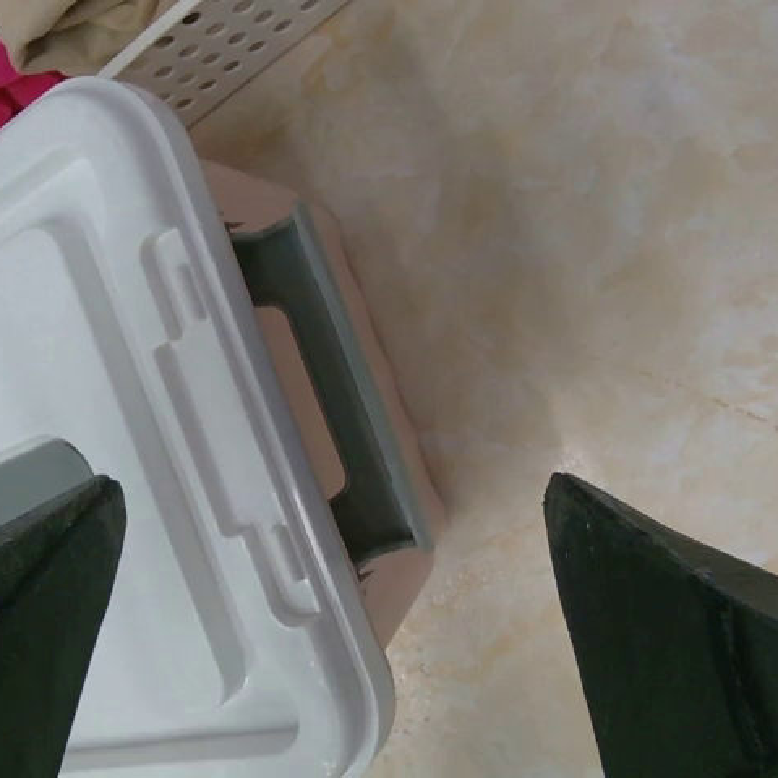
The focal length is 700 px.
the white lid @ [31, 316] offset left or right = left by 91 millimeters
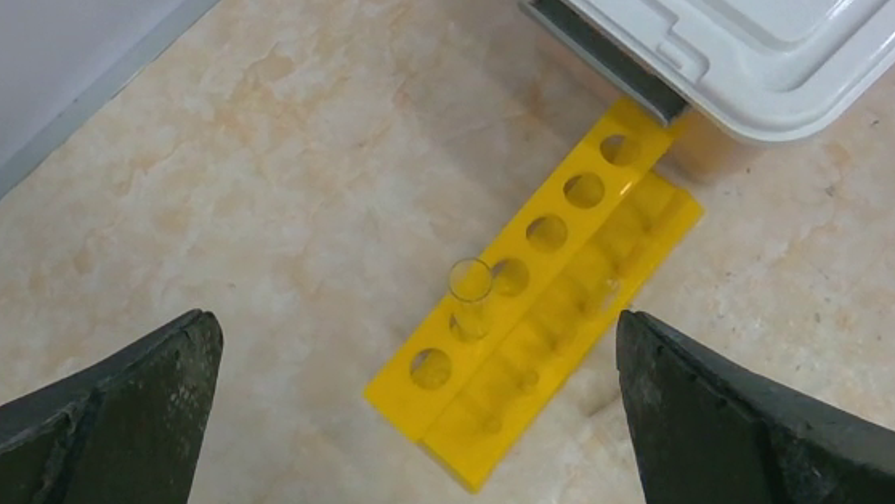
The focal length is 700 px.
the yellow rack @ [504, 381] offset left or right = right by 56 millimeters
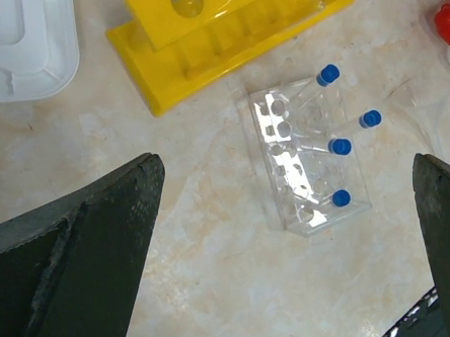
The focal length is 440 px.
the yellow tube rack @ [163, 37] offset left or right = left by 78 millimeters
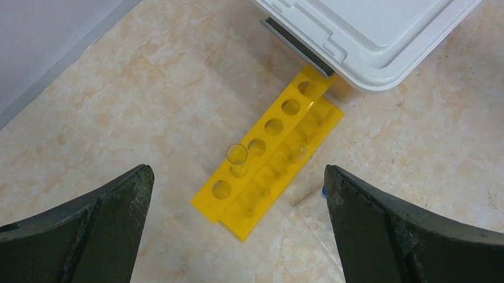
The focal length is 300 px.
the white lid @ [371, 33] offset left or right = right by 136 millimeters
